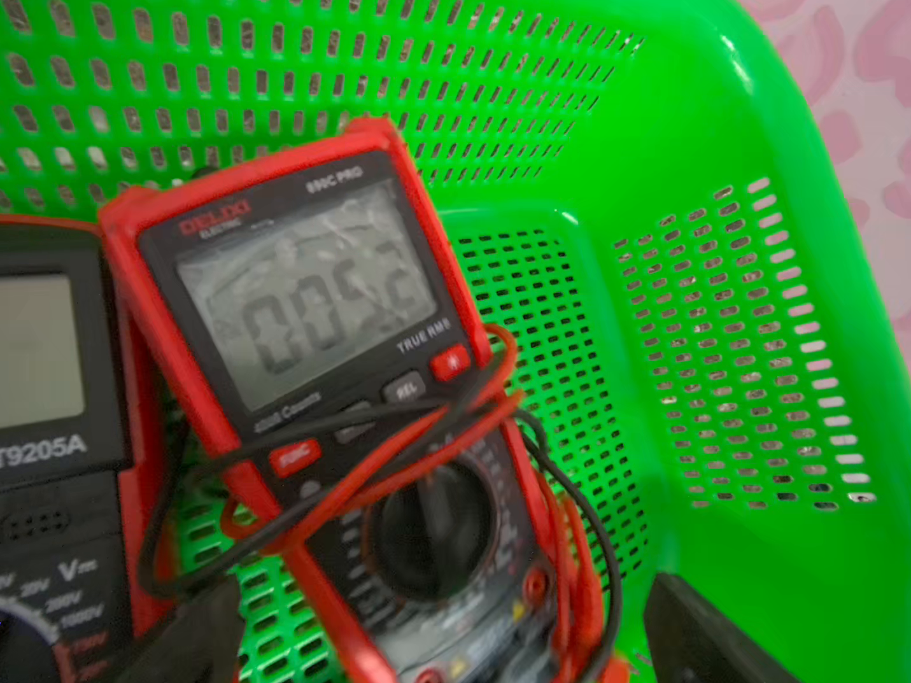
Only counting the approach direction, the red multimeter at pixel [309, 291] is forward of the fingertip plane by 4.1 centimeters.
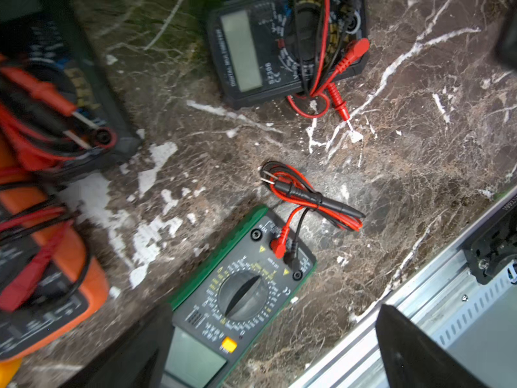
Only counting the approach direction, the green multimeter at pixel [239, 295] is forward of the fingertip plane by 6.6 centimeters.
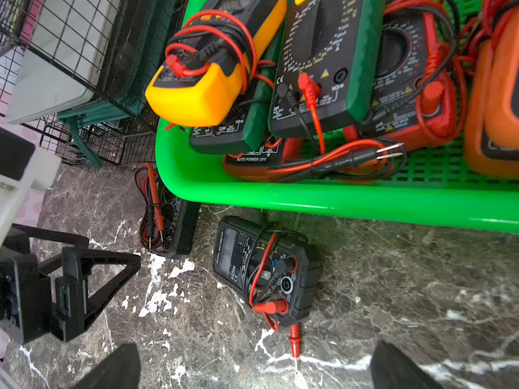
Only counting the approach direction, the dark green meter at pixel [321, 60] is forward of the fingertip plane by 14.2 centimeters.
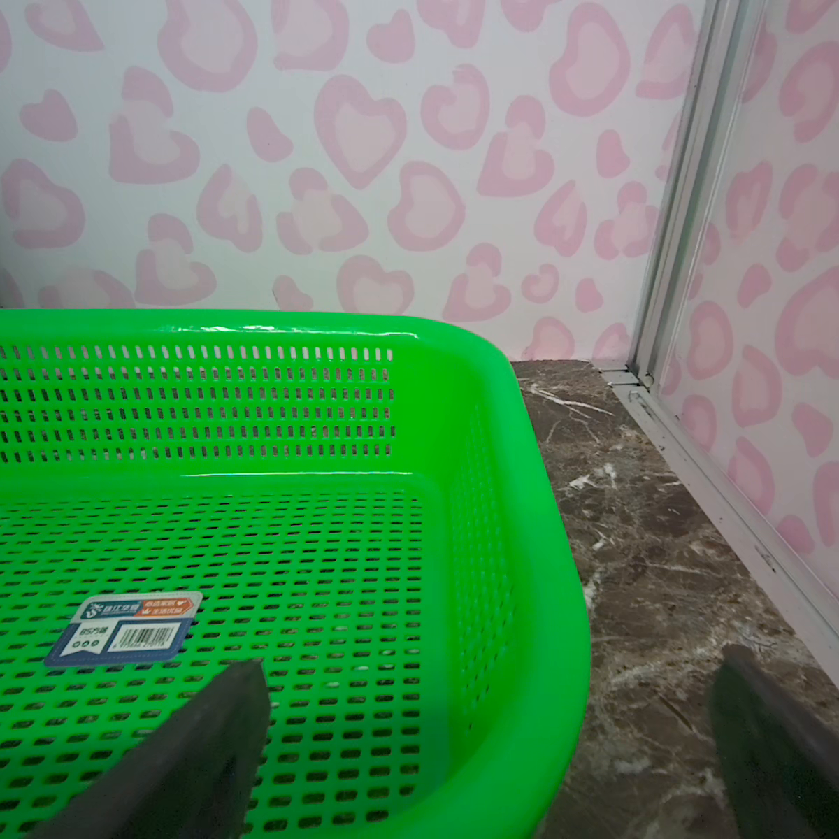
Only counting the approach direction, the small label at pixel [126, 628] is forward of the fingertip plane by 9.2 centimeters.
